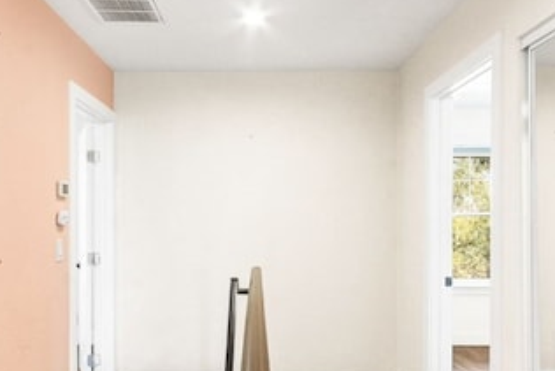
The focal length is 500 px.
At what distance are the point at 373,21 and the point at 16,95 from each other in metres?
2.03

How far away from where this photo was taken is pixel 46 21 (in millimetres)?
2672

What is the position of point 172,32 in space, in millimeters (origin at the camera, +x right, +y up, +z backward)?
(-663, 948, -3181)

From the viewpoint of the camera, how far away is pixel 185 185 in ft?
13.3

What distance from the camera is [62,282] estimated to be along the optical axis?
272 centimetres

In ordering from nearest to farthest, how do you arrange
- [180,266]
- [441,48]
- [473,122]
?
[441,48] → [180,266] → [473,122]

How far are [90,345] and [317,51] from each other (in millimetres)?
2791

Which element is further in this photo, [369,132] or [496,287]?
[369,132]

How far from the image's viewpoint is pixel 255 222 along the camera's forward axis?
4062mm

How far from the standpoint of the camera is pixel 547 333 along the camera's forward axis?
210 centimetres

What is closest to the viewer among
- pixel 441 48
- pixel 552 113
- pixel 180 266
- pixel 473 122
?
pixel 552 113

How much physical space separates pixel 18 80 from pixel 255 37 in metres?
1.53

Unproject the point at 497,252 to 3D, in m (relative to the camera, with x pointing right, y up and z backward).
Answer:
(1.03, -0.32, -2.37)

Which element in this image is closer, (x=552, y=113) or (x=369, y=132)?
(x=552, y=113)

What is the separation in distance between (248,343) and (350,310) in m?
3.06

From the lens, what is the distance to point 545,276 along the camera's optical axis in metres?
2.12

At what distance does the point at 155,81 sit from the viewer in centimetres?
407

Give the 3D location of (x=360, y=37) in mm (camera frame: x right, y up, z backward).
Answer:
(537, 952, -3368)

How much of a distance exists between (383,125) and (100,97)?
223 cm

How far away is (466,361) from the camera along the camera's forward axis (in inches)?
194

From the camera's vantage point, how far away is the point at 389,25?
316 centimetres

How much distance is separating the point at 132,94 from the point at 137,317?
1816mm

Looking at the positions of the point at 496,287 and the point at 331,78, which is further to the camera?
the point at 331,78
